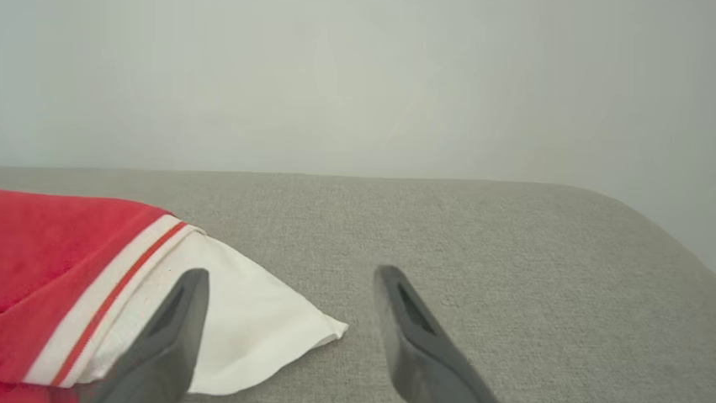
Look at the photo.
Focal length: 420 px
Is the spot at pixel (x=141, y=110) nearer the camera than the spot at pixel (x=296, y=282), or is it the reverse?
spot at pixel (x=296, y=282)
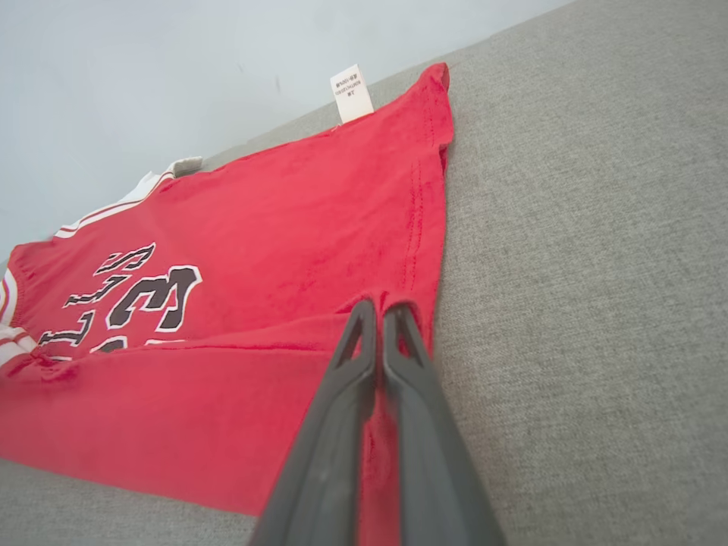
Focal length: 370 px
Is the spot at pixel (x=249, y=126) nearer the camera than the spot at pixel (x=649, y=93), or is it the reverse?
spot at pixel (x=649, y=93)
